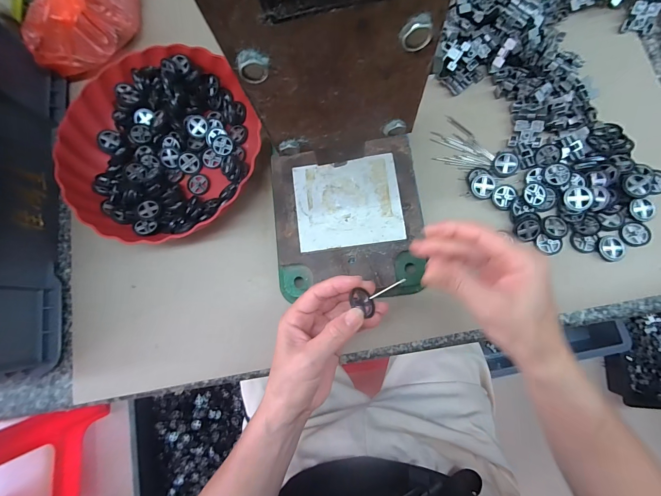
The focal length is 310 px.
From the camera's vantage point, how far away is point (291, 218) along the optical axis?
33.1 centimetres

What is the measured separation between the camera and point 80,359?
1.202 feet

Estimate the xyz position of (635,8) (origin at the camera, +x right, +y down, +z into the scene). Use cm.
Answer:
(36.3, -28.6, 36.7)

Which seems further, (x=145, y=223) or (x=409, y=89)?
(x=145, y=223)

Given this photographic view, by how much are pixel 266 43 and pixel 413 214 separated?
245 mm

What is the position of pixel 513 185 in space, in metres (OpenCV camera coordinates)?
(0.211, -0.072, 0.355)

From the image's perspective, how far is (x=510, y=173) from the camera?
35.0 cm

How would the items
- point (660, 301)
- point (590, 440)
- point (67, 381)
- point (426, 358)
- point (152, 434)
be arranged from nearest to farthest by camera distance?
1. point (590, 440)
2. point (660, 301)
3. point (67, 381)
4. point (426, 358)
5. point (152, 434)

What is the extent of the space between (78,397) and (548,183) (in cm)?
58.5

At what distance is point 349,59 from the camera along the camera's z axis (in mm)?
114

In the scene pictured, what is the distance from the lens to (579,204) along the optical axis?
0.328 meters

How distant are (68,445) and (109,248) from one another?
94.7cm

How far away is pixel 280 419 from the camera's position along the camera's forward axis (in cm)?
25.8

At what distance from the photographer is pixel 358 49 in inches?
4.36

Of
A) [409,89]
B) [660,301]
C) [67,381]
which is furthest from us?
[67,381]

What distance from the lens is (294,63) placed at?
0.367ft

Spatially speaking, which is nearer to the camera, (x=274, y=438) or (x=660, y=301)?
(x=274, y=438)

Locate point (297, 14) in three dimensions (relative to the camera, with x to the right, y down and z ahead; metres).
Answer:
(-0.010, -0.071, 0.093)

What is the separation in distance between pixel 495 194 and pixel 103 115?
496 millimetres

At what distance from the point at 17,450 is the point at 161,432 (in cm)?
34.0

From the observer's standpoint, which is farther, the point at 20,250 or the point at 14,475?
the point at 14,475

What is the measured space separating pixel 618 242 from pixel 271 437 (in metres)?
0.396

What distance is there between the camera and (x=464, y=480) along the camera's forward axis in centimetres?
34.9
